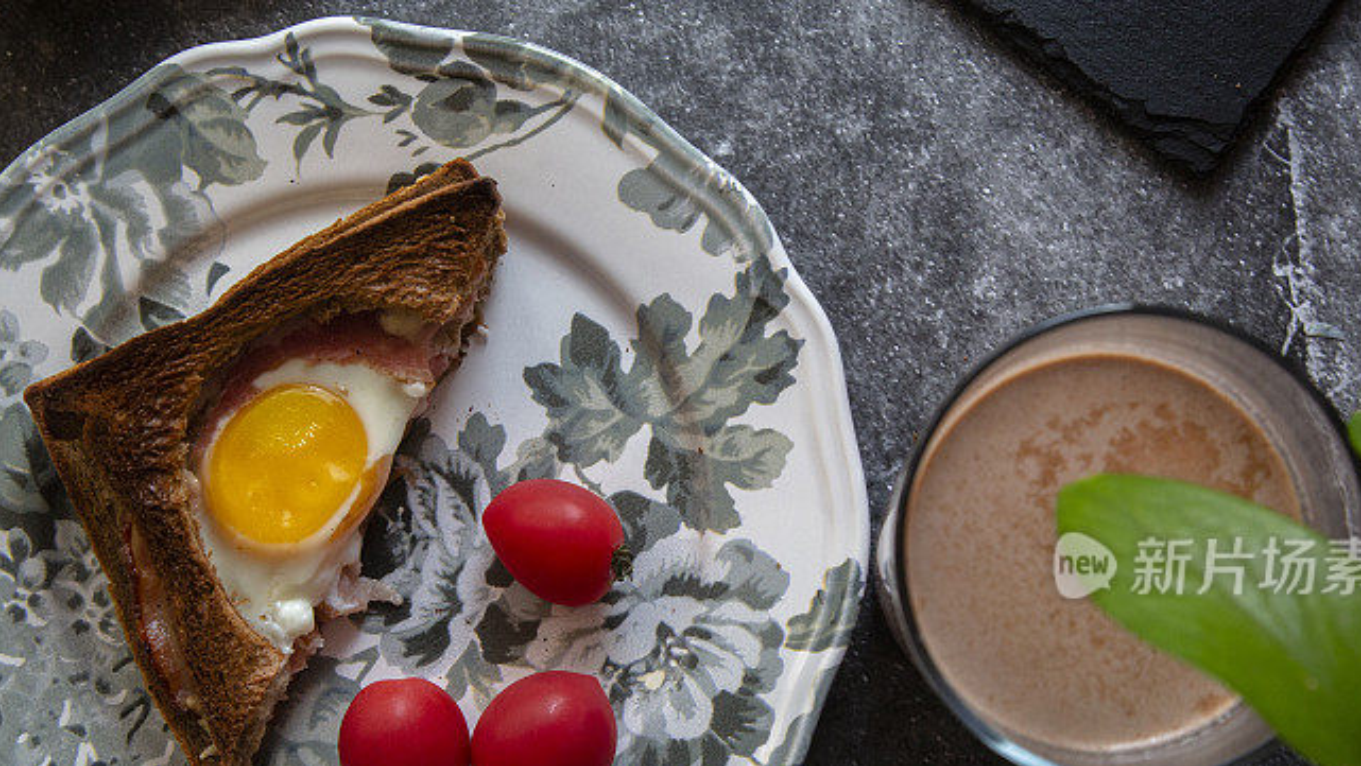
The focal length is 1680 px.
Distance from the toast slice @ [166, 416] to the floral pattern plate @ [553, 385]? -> 83 mm
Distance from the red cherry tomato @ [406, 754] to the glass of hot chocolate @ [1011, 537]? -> 130 mm
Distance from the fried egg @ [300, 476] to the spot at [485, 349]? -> 50 mm
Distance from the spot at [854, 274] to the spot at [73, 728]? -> 199 mm
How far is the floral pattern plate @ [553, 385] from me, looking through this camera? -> 372 mm
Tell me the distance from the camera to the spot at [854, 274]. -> 380 mm
